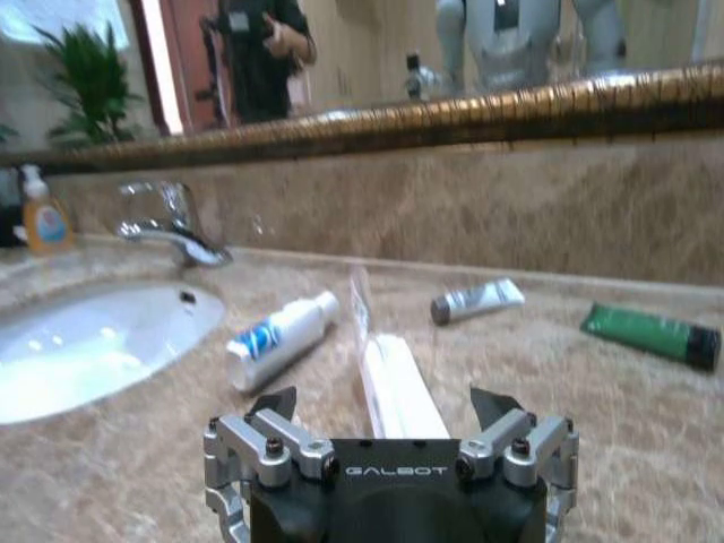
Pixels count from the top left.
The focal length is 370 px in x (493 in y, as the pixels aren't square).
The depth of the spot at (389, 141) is 21.3 inches.
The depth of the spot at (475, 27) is 46.9 inches.
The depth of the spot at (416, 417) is 10.0 inches.
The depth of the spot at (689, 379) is 11.8 inches.
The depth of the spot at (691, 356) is 12.0 inches.
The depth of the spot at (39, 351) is 21.2 inches.
